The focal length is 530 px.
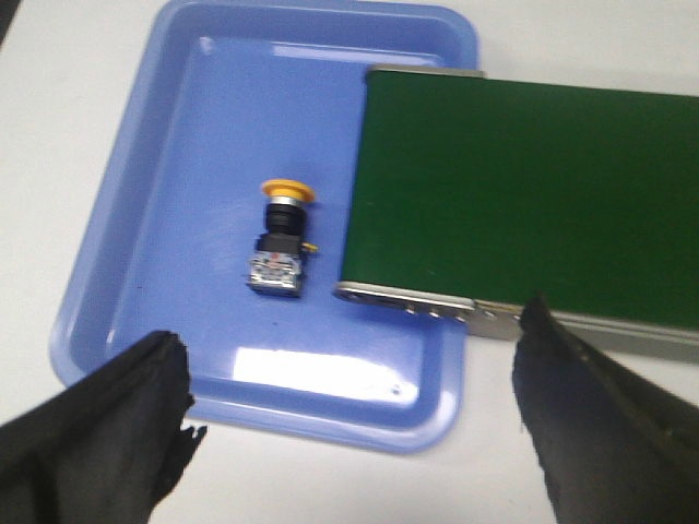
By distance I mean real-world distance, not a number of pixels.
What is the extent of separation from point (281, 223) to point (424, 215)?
0.100 meters

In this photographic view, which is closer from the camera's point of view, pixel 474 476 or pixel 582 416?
pixel 582 416

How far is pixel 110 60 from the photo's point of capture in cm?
46.2

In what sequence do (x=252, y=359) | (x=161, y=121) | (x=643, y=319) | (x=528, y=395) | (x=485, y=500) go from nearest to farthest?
(x=528, y=395)
(x=643, y=319)
(x=485, y=500)
(x=252, y=359)
(x=161, y=121)

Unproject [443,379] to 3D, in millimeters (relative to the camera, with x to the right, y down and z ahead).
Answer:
(56, 85, 322)

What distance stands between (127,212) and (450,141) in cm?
23.4

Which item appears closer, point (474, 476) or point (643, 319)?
point (643, 319)

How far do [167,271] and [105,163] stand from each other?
0.109m

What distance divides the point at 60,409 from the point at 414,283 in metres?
0.244

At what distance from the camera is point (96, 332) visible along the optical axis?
1.194 feet

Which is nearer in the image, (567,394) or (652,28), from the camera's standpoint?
(567,394)

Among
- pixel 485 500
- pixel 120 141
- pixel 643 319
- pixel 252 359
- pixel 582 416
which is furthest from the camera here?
pixel 120 141

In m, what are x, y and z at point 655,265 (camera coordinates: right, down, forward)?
(0.171, 0.016, 0.303)

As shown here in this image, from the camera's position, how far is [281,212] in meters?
0.365

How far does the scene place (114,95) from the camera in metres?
0.448

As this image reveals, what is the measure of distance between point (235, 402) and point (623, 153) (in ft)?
0.924

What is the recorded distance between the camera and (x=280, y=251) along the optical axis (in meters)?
0.356

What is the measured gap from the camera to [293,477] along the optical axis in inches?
13.06

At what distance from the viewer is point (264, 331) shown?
14.42 inches

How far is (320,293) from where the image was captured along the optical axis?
0.373 meters

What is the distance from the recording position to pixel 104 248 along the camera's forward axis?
1.219ft

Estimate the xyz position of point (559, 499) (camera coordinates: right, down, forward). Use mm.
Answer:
(37, 46, 95)

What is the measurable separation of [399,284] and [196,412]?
0.148 metres
